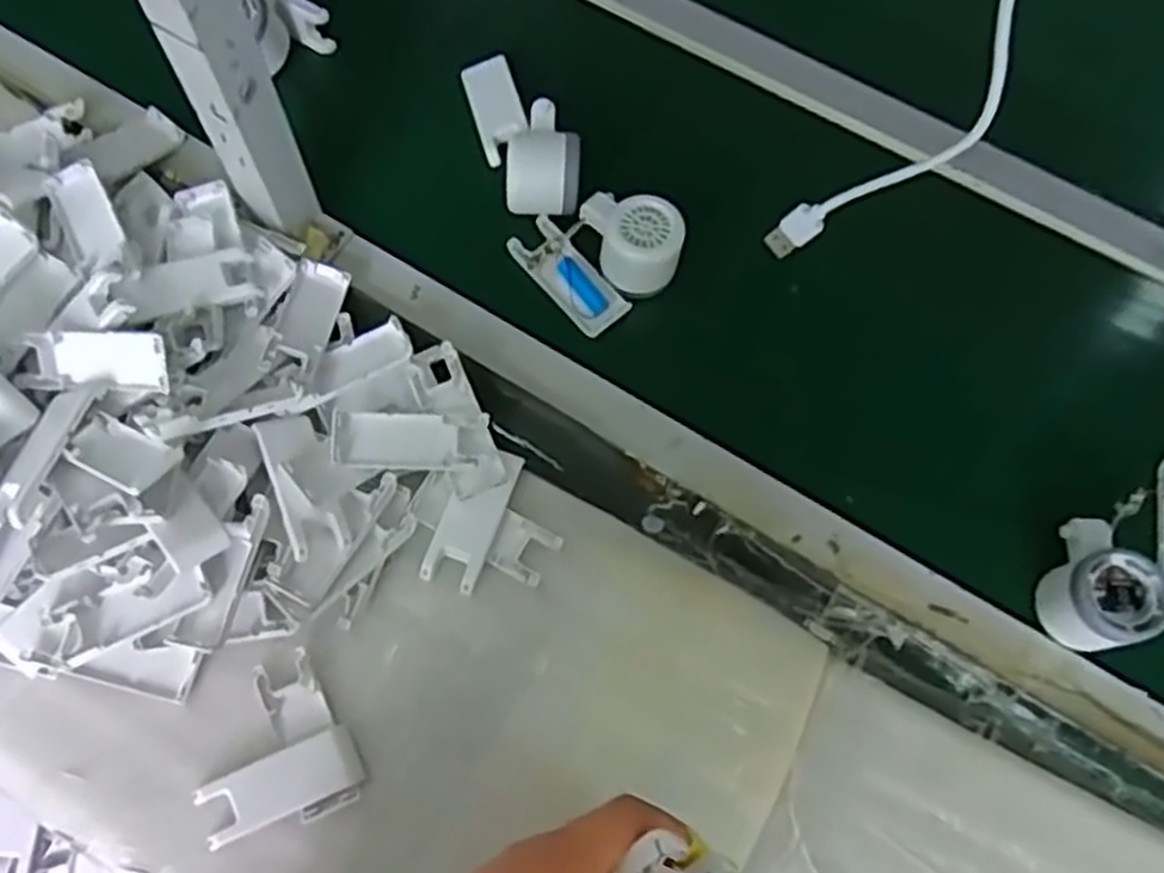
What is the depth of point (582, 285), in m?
0.612
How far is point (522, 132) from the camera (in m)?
0.646
